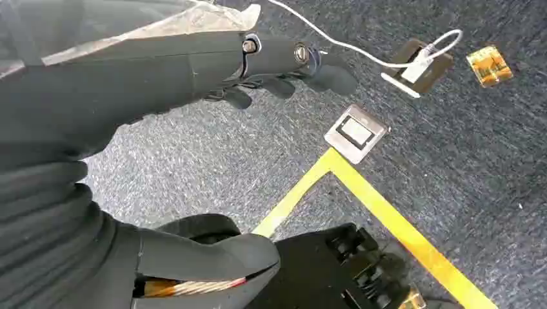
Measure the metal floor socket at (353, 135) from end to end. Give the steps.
Physical size ≈ 10.6 cm
Endpoints: (339, 152), (371, 115)
Size in pixels = √((371 − 339)² + (152 − 115)²) = 49 px
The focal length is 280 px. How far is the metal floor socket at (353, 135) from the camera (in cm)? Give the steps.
Distance from the camera = focal length × physical size ÷ size in pixels = 280 × 10.6 ÷ 49 = 60.6 cm
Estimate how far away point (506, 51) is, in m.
0.506
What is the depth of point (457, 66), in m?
0.542
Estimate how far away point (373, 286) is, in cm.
22.3
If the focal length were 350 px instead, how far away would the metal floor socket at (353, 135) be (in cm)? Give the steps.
Distance from the camera = focal length × physical size ÷ size in pixels = 350 × 10.6 ÷ 49 = 75.7 cm
